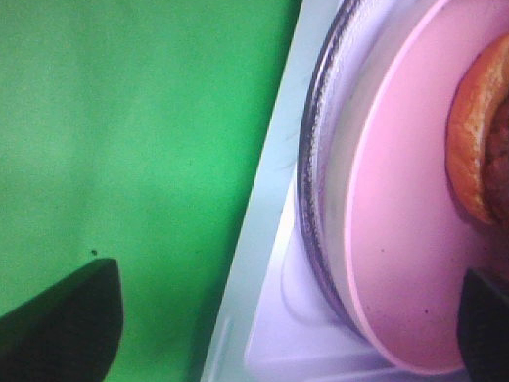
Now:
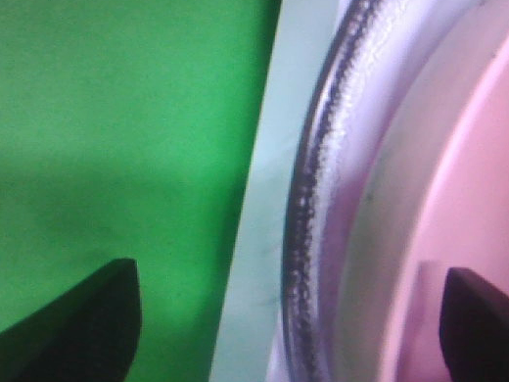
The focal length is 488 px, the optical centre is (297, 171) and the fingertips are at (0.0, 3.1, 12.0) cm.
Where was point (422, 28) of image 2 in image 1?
[389, 12]
